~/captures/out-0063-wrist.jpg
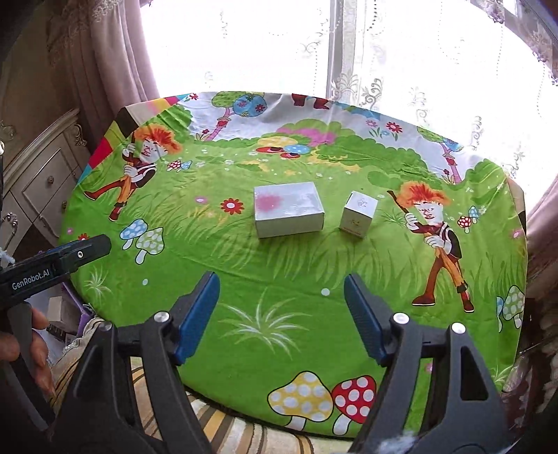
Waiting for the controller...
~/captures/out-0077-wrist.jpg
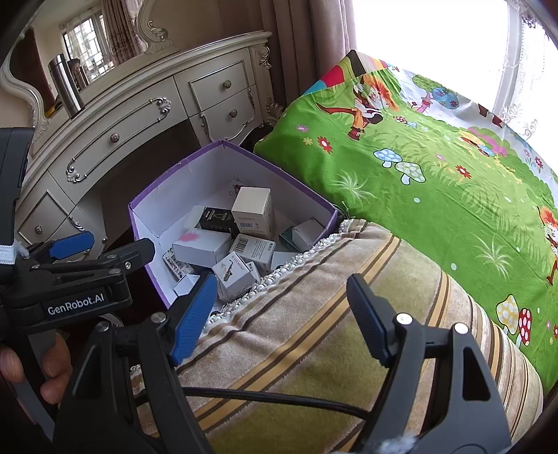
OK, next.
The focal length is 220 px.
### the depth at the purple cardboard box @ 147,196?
From where the picture was taken, the purple cardboard box @ 147,196 is about 35.8 centimeters away.

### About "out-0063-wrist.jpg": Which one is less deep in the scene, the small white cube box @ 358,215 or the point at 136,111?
Of the point at 136,111 and the small white cube box @ 358,215, the one nearer the lens is the small white cube box @ 358,215.

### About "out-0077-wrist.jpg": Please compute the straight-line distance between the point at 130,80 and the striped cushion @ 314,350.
The real-world distance between the point at 130,80 and the striped cushion @ 314,350 is approximately 63.7 centimeters.

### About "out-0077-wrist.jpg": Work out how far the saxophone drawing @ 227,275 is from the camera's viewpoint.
The range from the camera to the saxophone drawing @ 227,275 is 26.9 centimeters.

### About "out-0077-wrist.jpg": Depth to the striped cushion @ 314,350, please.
The striped cushion @ 314,350 lies at roughly 10.8 centimeters from the camera.

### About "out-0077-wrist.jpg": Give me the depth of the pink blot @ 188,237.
The pink blot @ 188,237 lies at roughly 35.4 centimeters from the camera.

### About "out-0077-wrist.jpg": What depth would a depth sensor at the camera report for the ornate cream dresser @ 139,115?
The ornate cream dresser @ 139,115 has a depth from the camera of 44.8 centimeters.

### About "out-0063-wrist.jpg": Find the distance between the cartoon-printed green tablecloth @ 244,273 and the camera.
Relative to the camera, the cartoon-printed green tablecloth @ 244,273 sits at a depth of 25.0 centimeters.

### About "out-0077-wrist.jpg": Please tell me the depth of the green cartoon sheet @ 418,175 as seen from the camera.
The image puts the green cartoon sheet @ 418,175 at a depth of 30.0 centimeters.

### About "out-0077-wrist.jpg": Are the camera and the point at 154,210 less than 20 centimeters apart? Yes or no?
No

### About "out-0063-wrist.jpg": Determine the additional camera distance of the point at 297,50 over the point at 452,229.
The front-to-back separation from the point at 452,229 back to the point at 297,50 is 18.8 centimeters.

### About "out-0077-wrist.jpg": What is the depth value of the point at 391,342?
The z-distance from the camera to the point at 391,342 is 6.1 centimeters.

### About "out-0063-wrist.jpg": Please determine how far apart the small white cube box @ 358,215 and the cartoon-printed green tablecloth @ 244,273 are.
The Euclidean distance from the small white cube box @ 358,215 to the cartoon-printed green tablecloth @ 244,273 measures 15.9 centimeters.

